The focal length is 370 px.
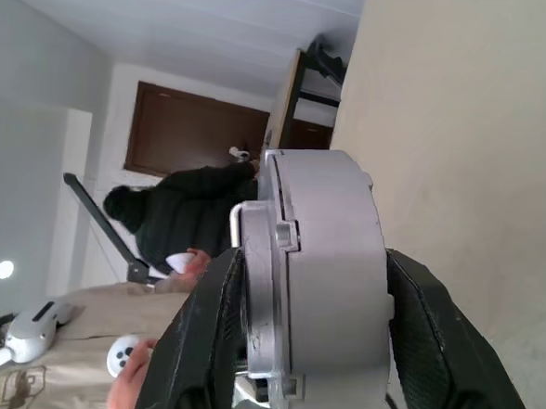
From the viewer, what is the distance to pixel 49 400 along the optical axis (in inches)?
27.45

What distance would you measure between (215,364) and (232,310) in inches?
0.64

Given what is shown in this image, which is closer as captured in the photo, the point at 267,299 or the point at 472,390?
the point at 472,390

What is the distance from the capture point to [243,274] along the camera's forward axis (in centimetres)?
9.4

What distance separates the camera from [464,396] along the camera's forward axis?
62 millimetres

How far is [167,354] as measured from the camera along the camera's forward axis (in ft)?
0.22

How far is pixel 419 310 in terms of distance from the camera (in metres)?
0.07

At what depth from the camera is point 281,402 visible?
0.280ft

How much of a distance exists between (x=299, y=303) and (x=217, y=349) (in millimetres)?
21

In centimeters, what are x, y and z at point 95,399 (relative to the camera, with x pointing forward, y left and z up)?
(70.7, 34.7, -38.1)

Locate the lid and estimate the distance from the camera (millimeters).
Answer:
[266, 290], 90 millimeters

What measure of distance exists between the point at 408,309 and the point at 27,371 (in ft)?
2.94

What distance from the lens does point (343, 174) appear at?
0.321ft

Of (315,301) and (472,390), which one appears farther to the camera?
(315,301)

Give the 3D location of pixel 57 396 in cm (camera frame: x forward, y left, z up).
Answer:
(70.5, 42.1, -37.5)

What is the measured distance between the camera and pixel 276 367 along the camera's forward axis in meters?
0.09

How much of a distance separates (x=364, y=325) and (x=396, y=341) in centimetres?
1.1
